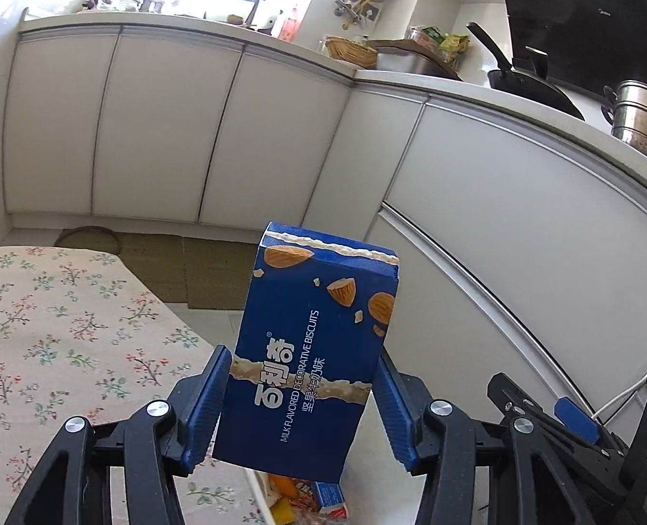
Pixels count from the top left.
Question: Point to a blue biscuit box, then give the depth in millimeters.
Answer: (315, 348), 106 millimetres

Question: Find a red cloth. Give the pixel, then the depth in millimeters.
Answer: This image doesn't seem to have a red cloth in it.

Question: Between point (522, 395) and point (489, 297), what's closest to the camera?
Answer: point (522, 395)

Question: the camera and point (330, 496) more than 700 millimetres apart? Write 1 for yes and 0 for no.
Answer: 0

